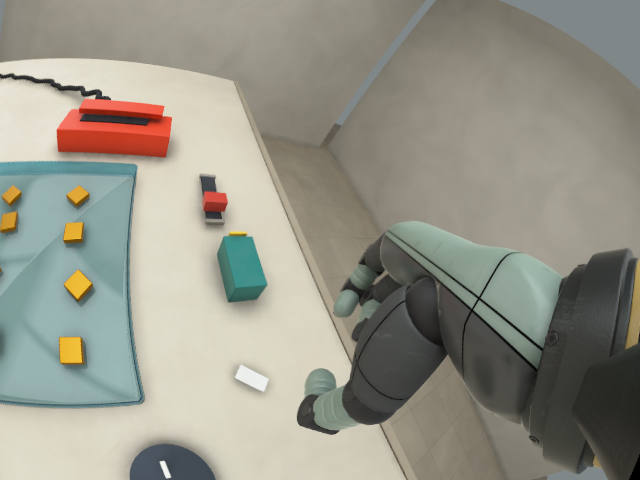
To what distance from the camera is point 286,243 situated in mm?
505

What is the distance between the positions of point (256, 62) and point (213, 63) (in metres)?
0.349

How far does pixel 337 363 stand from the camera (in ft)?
1.275

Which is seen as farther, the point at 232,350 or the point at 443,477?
the point at 443,477

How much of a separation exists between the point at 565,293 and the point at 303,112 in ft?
8.419

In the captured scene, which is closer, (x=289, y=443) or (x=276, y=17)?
(x=289, y=443)

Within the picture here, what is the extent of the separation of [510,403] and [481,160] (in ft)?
6.488

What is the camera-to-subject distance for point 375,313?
0.099 metres

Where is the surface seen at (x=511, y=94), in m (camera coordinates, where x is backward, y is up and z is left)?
(-1.282, 1.060, -1.395)

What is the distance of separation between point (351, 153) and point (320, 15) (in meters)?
1.445

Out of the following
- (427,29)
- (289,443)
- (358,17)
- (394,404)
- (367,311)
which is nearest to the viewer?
(394,404)

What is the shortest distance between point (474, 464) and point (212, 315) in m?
2.100

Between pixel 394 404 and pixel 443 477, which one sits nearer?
pixel 394 404

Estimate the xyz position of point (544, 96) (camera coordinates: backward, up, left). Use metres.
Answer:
(-1.083, 0.994, -1.556)

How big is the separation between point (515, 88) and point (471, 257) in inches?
83.41

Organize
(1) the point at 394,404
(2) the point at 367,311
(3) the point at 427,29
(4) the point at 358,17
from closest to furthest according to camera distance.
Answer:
1. (1) the point at 394,404
2. (2) the point at 367,311
3. (4) the point at 358,17
4. (3) the point at 427,29

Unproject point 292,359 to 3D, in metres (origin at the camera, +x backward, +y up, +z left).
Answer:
(-0.355, -0.180, 0.041)

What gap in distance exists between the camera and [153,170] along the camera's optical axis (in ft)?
1.411

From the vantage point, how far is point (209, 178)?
0.484 m

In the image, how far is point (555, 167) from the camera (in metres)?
1.113

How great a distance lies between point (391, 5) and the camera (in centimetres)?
151.9

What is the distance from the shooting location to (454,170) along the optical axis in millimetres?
1727

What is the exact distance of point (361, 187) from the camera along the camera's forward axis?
248.9 centimetres
